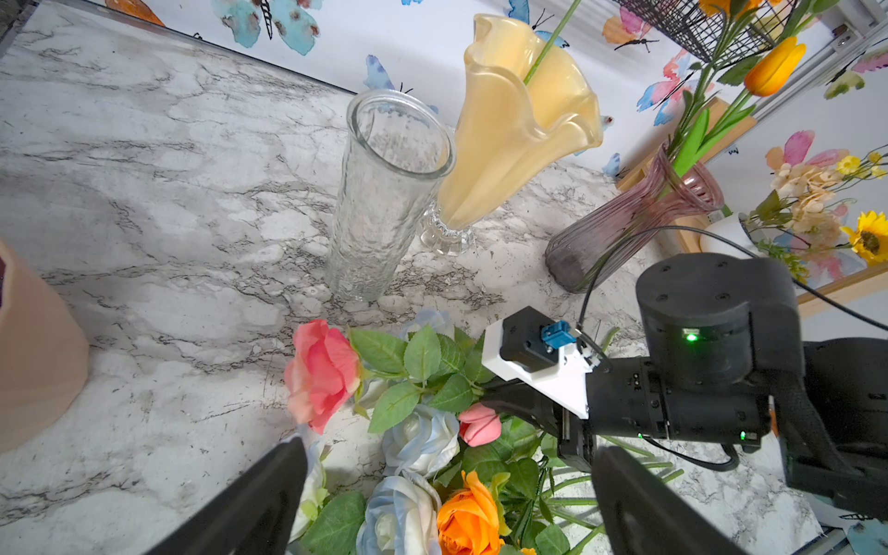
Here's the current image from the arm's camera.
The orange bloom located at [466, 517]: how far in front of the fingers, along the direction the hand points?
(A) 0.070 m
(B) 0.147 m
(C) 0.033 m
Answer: A
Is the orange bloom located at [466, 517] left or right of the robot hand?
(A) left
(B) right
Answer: B
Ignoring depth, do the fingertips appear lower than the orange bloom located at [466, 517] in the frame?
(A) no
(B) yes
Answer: A
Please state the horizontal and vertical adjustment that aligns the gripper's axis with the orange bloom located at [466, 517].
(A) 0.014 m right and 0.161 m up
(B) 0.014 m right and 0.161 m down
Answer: B
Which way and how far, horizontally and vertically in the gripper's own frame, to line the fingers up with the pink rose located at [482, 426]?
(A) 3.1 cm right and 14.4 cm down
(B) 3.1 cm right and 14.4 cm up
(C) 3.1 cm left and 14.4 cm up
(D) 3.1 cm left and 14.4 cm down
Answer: A
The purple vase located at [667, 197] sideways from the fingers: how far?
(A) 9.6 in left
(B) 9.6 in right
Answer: B
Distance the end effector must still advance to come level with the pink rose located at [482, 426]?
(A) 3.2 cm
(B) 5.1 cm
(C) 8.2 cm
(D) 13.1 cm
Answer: D
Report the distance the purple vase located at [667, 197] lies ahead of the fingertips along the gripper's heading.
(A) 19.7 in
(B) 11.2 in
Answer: B
